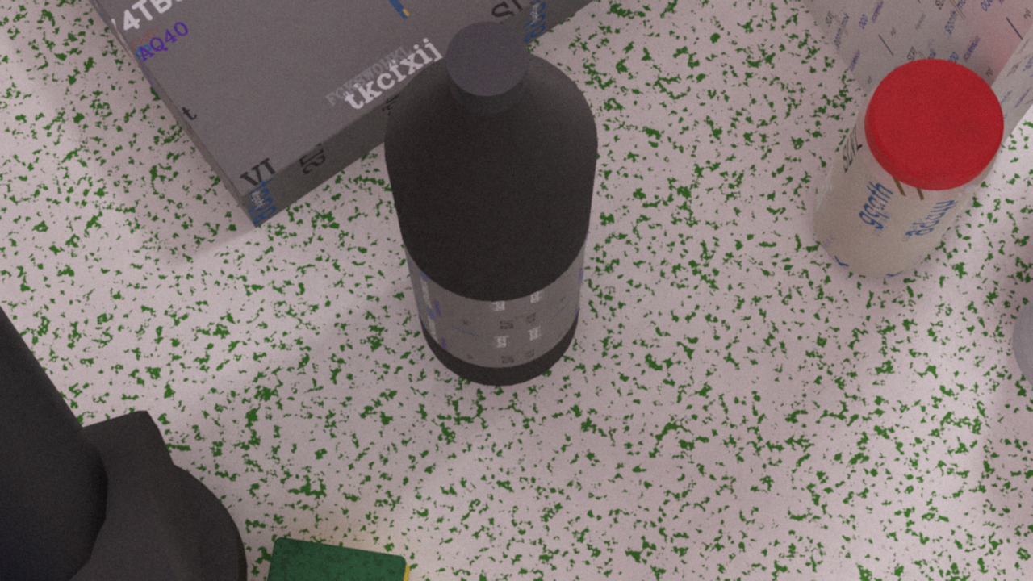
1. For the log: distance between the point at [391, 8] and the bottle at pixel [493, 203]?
28.6 cm.
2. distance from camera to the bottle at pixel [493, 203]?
61.8 cm.
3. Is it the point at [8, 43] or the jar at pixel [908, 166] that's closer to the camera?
The jar at pixel [908, 166].
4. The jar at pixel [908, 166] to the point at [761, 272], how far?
15.2 cm.
